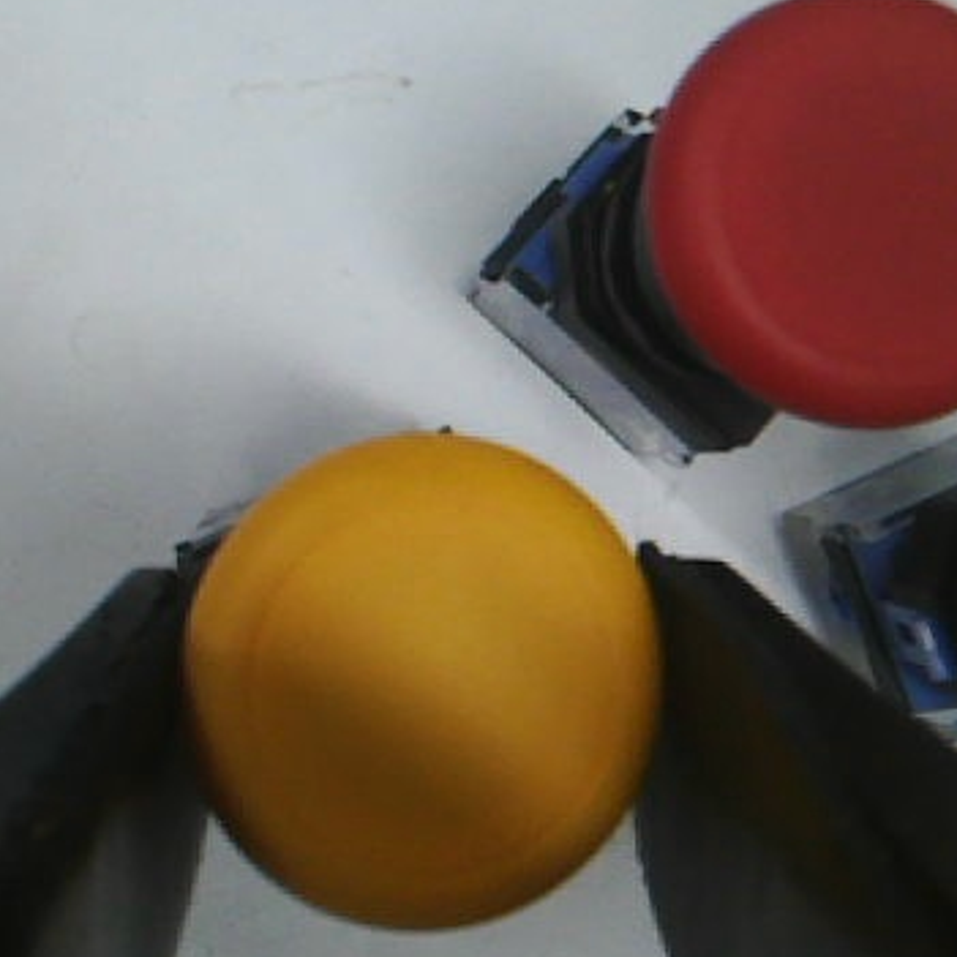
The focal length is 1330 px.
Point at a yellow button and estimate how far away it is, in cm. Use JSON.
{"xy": [423, 647], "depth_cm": 10.5}
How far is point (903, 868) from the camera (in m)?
0.072
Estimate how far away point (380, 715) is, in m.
0.104
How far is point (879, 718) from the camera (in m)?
0.093
